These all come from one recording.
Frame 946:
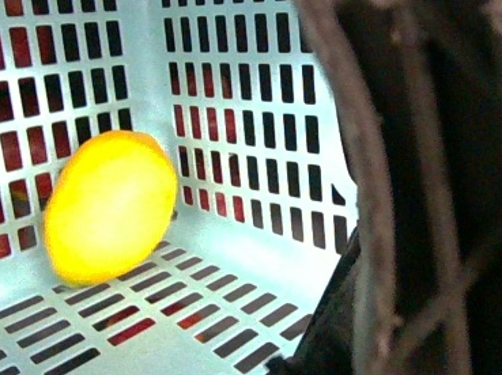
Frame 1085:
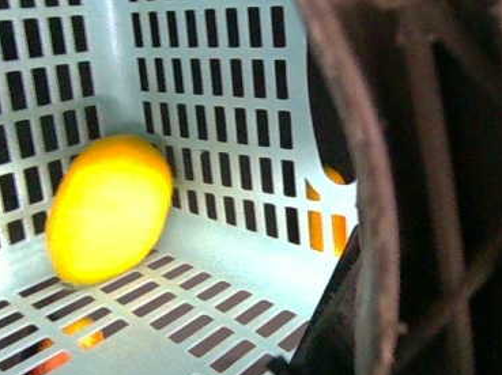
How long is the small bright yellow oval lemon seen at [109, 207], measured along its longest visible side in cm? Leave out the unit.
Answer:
8.5
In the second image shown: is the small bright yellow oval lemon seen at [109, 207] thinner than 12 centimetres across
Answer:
yes
